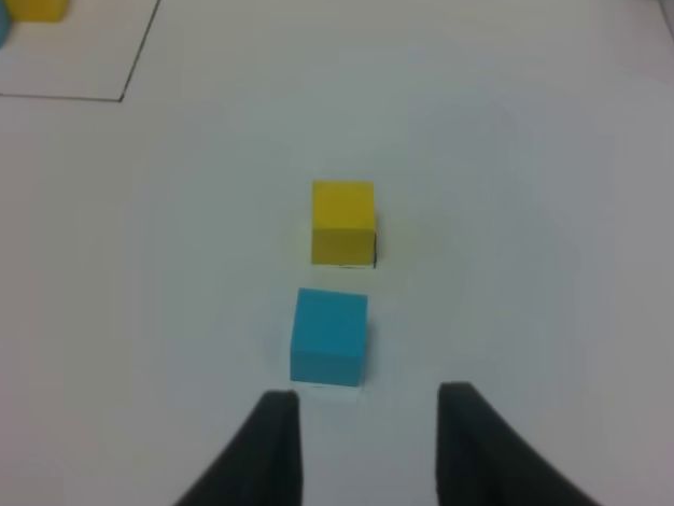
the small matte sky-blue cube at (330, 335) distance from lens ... 366 mm
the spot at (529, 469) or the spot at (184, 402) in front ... the spot at (529, 469)
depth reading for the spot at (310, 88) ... 550 mm
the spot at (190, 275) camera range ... 424 mm
